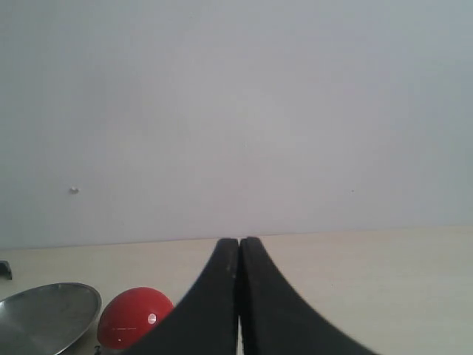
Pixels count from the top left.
Expressed in the hand's own frame, the displacement to the red button is 113 millimeters to the left, 232 millimeters down and 227 millimeters forward.
